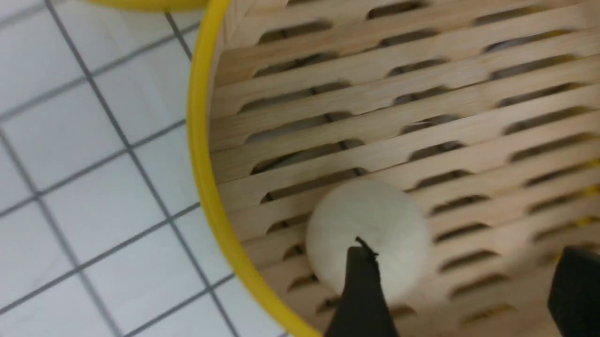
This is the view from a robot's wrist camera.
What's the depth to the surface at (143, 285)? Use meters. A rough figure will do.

Maybe 0.21 meters.

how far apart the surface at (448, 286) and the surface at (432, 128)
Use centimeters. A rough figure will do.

Estimated: 7 centimeters.

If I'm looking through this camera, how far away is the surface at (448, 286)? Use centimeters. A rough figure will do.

Looks like 20 centimeters.

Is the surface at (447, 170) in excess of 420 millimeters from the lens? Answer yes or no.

no

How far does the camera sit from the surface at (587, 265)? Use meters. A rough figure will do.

Roughly 0.10 meters.

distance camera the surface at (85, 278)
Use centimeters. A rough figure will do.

Maybe 21 centimeters.

